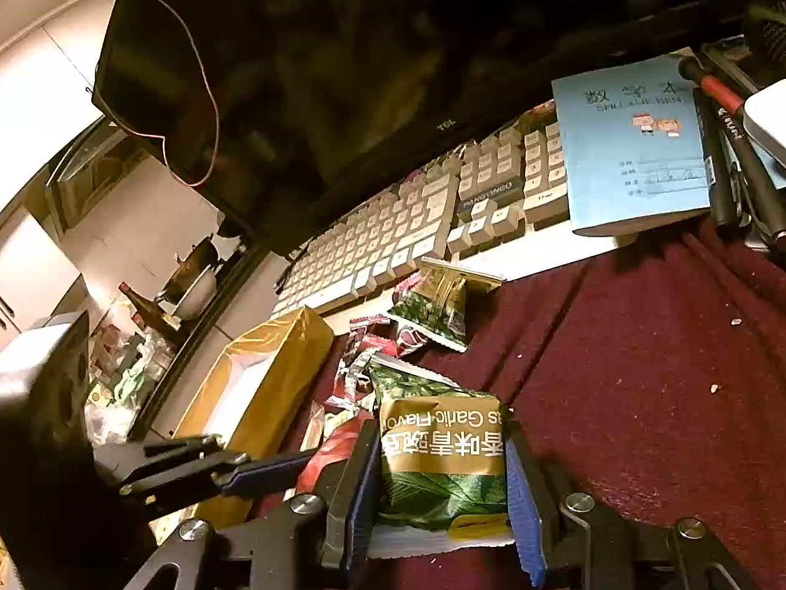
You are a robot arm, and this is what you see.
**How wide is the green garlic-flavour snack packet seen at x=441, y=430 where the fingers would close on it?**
It's about 3.3 centimeters across.

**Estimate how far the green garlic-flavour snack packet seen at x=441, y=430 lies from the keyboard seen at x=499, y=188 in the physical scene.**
I'd say 21.4 centimeters.

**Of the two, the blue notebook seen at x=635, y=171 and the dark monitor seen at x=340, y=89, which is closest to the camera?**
Closer: the blue notebook

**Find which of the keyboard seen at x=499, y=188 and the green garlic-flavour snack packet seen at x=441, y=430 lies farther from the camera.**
The keyboard is the more distant one.

